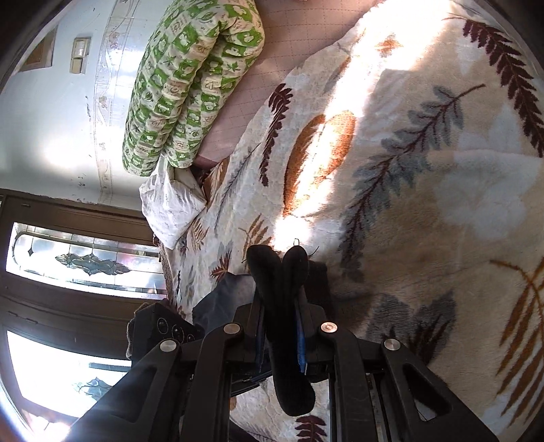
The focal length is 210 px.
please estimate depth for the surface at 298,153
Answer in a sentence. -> Its depth is about 29.0 centimeters.
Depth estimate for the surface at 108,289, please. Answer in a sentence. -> It's about 94.3 centimeters away.
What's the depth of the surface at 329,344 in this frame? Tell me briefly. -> About 7.0 centimeters.
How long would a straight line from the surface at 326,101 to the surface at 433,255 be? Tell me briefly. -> Estimated: 24.9 centimeters.
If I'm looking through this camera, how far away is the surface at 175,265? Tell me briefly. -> Close to 84.9 centimeters.
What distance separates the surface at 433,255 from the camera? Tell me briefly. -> Approximately 13.1 centimeters.
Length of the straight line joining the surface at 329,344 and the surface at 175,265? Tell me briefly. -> About 91.8 centimeters.
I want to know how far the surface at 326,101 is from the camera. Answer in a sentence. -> I'd say 25.4 centimeters.
